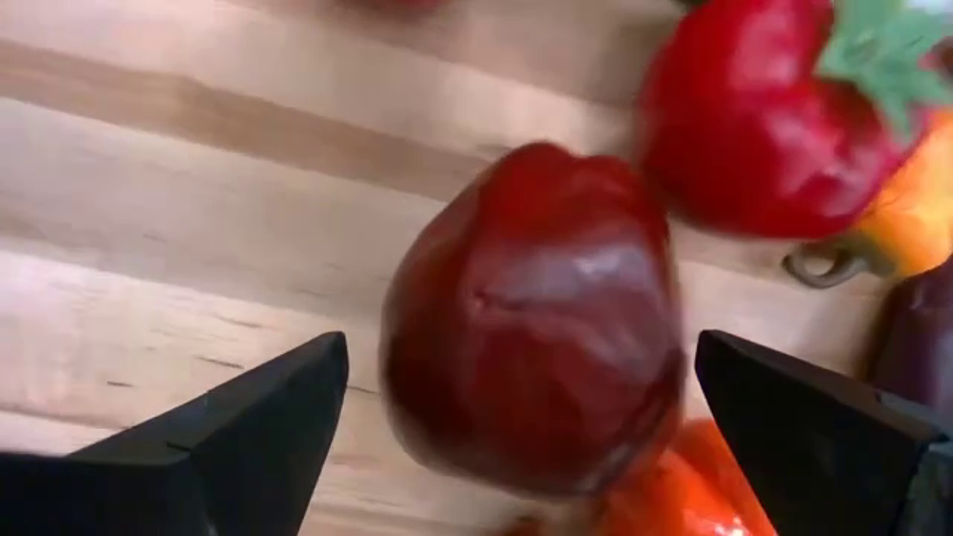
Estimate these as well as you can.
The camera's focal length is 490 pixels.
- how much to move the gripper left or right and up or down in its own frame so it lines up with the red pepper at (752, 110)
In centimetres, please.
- The in-plane displacement from the gripper axis to the red pepper at (752, 110) amounts to 5.3 cm right and 5.1 cm up.
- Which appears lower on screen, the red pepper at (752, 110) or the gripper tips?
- The gripper tips are lower in the picture.
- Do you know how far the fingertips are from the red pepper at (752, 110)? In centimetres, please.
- Distance from the claw tips to the red pepper at (752, 110) is estimated at 7.7 cm.
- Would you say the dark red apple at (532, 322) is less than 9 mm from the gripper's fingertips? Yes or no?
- No.
